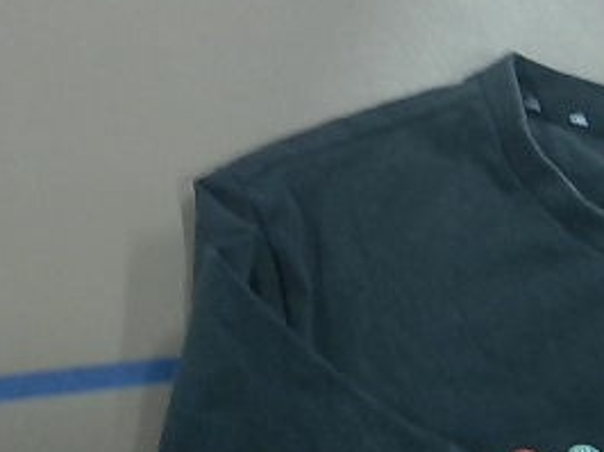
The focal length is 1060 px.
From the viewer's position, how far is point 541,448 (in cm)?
40.5

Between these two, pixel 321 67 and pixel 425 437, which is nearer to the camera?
pixel 425 437

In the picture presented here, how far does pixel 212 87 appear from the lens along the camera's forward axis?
45.8cm

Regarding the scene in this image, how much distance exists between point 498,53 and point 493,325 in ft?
0.440

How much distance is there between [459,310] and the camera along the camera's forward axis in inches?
16.57

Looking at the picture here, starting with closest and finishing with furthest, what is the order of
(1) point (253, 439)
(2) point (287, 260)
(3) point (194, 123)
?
(1) point (253, 439) → (2) point (287, 260) → (3) point (194, 123)

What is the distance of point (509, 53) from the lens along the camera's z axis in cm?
46.3

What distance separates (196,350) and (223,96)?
118 mm

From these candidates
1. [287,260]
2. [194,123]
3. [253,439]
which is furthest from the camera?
[194,123]

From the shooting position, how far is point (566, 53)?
48.7 cm

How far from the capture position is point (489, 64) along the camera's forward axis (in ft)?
1.528

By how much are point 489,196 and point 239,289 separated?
0.114 metres

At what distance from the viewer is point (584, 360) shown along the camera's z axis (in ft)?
1.379

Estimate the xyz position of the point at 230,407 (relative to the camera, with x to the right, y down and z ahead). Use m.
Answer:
(-0.027, 0.067, 0.394)

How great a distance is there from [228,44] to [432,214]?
0.120m

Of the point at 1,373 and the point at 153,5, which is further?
the point at 153,5

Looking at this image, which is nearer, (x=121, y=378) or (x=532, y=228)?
(x=121, y=378)

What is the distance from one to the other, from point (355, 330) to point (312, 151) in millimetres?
79

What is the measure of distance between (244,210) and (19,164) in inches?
3.78

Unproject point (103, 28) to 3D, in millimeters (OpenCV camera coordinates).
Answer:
(-88, -88, 463)

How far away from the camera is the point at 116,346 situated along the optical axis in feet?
1.338

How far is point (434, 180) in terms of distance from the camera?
44.2 cm

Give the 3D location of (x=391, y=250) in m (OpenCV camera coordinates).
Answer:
(0.036, 0.010, 0.427)
